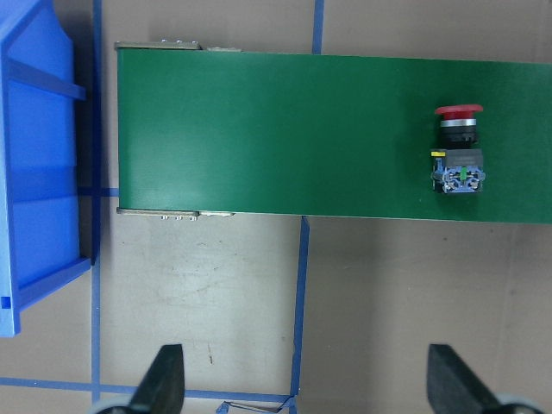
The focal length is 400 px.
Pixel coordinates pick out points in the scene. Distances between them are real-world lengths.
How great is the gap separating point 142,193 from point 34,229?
10.2 centimetres

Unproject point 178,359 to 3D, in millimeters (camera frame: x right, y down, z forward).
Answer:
(-34, 52, 138)

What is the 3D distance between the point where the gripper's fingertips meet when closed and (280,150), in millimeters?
248

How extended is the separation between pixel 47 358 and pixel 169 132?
1.059ft

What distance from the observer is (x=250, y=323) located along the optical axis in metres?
0.473

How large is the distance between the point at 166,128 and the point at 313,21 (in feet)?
0.649

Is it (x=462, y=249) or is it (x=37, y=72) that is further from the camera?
(x=462, y=249)

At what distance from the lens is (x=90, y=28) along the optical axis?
1.424 feet

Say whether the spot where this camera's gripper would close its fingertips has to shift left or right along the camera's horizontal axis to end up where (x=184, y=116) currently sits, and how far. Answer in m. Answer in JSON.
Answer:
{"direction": "left", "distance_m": 0.101}

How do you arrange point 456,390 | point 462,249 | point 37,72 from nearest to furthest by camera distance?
point 456,390, point 37,72, point 462,249

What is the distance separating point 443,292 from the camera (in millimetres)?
467

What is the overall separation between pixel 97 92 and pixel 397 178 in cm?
33.5

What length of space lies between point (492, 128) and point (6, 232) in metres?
0.436

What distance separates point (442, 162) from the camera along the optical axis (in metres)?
0.364

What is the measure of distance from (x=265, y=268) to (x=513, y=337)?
0.306 metres

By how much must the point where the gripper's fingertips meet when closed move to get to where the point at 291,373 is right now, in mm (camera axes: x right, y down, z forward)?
(3, 140, 319)

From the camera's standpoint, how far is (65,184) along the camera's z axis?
16.76 inches

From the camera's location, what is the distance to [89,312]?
1.551ft

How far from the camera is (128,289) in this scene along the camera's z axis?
0.469 meters

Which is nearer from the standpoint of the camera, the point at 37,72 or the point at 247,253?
the point at 37,72

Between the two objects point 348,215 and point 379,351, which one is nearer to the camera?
point 348,215

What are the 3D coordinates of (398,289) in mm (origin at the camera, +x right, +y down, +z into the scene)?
(141, 94, 466)

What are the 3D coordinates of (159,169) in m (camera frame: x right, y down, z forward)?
(-0.114, -0.038, 0.384)

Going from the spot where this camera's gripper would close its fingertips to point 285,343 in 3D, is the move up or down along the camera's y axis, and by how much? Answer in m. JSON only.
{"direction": "down", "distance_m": 0.103}

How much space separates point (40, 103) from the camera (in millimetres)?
371

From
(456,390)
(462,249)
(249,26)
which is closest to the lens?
(456,390)

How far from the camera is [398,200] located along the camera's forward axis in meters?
0.386
